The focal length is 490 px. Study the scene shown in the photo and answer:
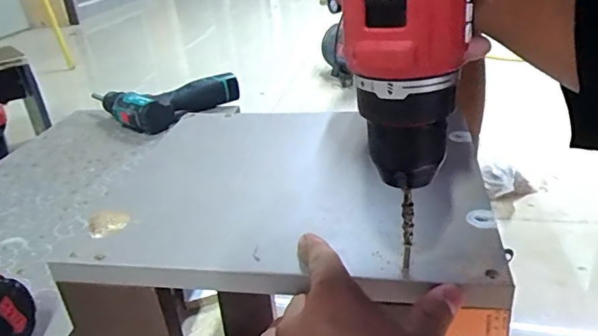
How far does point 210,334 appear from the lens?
0.674 metres

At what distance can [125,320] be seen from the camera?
1.462ft

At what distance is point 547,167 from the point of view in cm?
94.4

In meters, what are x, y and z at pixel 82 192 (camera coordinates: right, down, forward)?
(-0.276, 0.031, 0.624)

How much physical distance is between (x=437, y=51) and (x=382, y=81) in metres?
0.027

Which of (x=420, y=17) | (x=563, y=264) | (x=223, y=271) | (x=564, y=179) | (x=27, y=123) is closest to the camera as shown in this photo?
(x=420, y=17)

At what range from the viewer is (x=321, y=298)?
0.232 m

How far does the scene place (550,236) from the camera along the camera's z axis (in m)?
0.815

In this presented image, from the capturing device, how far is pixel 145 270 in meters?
0.314

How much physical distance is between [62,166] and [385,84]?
606 mm

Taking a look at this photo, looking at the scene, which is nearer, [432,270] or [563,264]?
[432,270]

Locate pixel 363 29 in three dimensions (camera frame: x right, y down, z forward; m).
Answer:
(0.027, -0.059, 0.209)

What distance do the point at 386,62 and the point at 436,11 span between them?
0.092 ft

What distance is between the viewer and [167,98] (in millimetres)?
796

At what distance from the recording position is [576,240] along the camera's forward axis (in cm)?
79.2

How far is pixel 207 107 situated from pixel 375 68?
0.664 meters

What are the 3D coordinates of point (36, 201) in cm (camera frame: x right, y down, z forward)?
(-32.8, 4.2, 61.4)

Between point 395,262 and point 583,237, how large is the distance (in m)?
0.642

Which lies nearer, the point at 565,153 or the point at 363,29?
the point at 363,29

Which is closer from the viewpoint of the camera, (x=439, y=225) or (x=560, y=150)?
(x=439, y=225)

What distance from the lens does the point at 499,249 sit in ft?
0.975

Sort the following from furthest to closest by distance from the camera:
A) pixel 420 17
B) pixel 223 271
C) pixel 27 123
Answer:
pixel 27 123 > pixel 223 271 > pixel 420 17

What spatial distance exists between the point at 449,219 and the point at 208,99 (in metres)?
0.595
